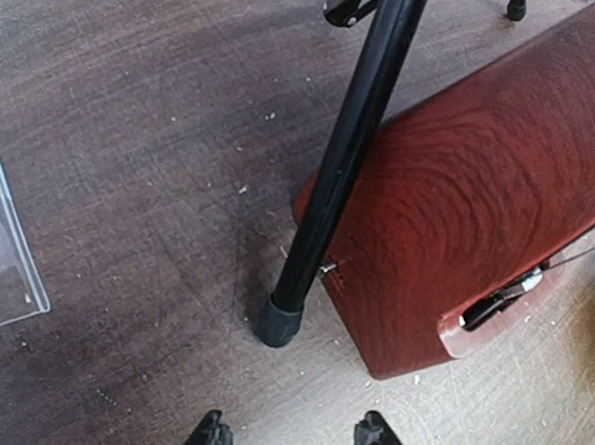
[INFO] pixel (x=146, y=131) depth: 209 mm.
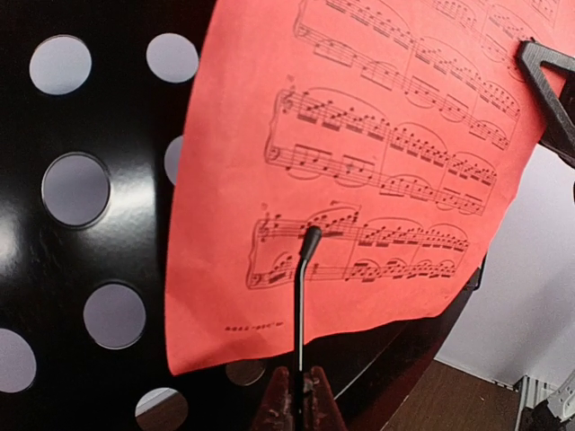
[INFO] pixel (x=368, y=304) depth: 157 mm.
